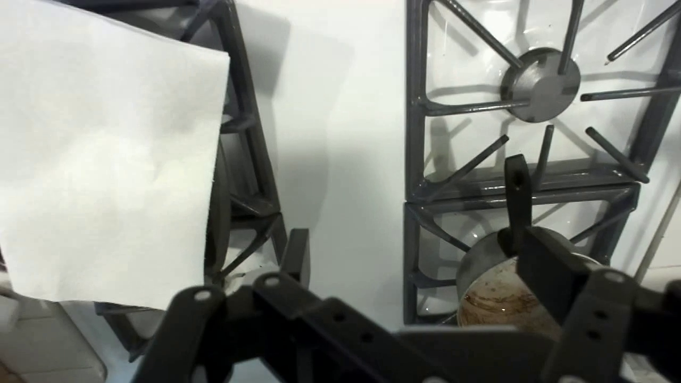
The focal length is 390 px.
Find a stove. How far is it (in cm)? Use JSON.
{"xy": [545, 81], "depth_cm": 35.8}
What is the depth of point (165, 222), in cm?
34.7
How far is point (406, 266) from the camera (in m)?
0.48
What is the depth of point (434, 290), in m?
0.54
